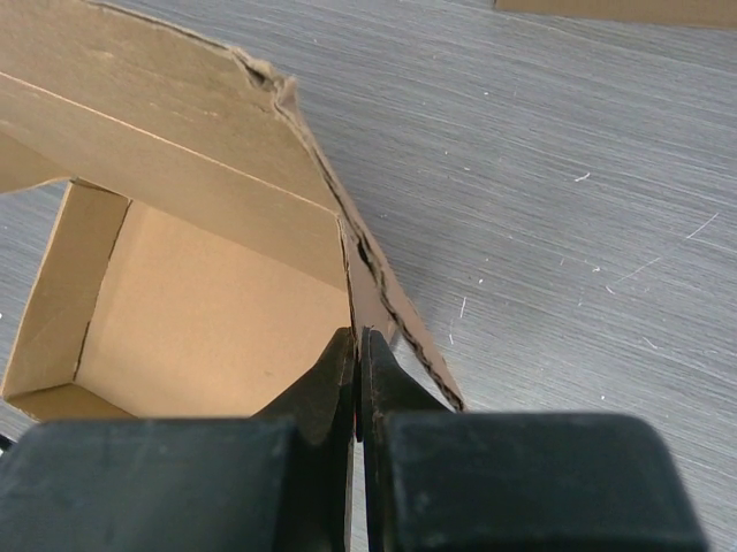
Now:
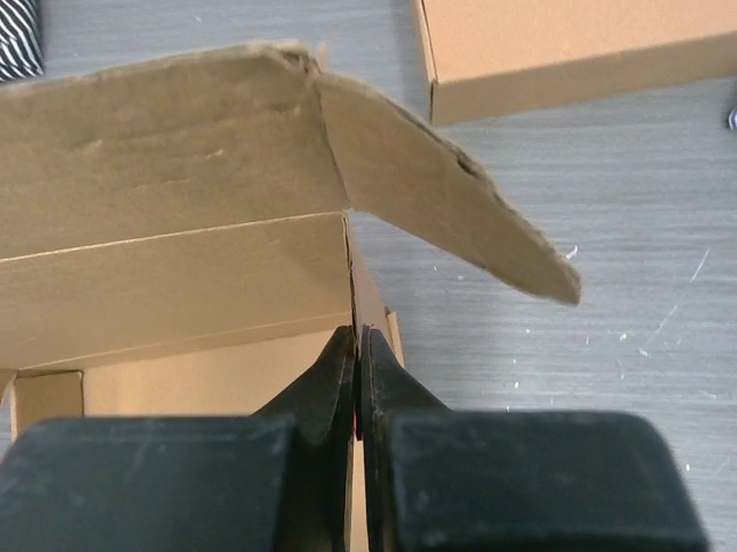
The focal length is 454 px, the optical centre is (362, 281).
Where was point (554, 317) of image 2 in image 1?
[539, 232]
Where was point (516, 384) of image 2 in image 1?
[480, 280]
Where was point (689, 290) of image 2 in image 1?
[678, 247]
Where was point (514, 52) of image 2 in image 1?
out of view
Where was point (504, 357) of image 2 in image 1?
[479, 253]
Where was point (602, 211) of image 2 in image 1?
[629, 146]
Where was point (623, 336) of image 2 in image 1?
[596, 269]
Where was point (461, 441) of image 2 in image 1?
on the gripper
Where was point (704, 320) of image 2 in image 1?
[679, 278]
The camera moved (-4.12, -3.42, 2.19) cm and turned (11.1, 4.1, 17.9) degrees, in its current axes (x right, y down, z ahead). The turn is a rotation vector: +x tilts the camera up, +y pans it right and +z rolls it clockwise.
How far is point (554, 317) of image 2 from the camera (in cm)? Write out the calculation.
Match in image 1: (539, 232)
Lens distortion: small
Without the rotation = (539, 232) rotated by (-11.1, -4.1, -17.9) degrees = (492, 274)
Parallax in x = 492 - 554 = -62 px
Pixels from centre = 492 - 362 = 130 px
Depth = (focal length * move right - pixels from centre * move ahead) / parallax = (454 * (-4.12) - 130 * 2.19) / (-62) = (-1870.48 - 284.7) / (-62) = -2155.18 / (-62) = 34.8 cm
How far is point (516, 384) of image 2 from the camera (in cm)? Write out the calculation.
Match in image 1: (480, 280)
Lens distortion: small
Without the rotation = (480, 280) rotated by (-11.1, -4.1, -17.9) degrees = (455, 336)
Parallax in x = 455 - 516 = -61 px
Pixels from centre = 455 - 362 = 93 px
Depth = (focal length * move right - pixels from centre * move ahead) / parallax = (454 * (-4.12) - 93 * 2.19) / (-61) = (-1870.48 - 203.67) / (-61) = -2074.15 / (-61) = 34.0 cm
